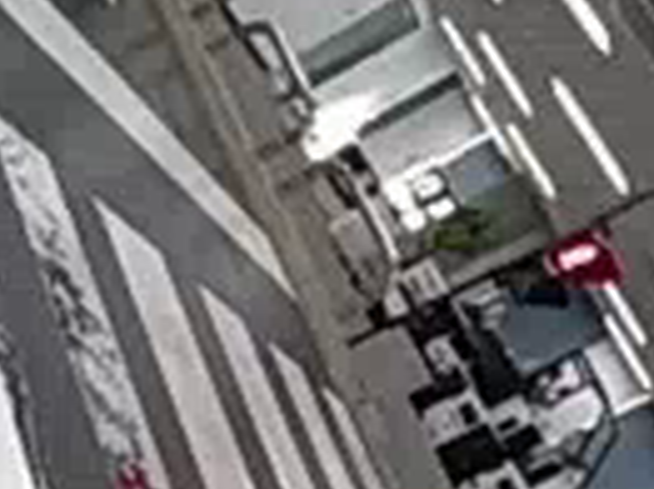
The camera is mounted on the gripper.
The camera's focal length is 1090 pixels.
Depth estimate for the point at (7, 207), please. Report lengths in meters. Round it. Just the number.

3.20

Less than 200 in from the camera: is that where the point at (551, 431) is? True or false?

False.

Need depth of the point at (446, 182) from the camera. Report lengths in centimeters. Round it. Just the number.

816

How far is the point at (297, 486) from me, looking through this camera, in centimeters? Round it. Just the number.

469

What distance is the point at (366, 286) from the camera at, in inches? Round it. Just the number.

322

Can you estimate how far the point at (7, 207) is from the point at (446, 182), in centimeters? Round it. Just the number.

530

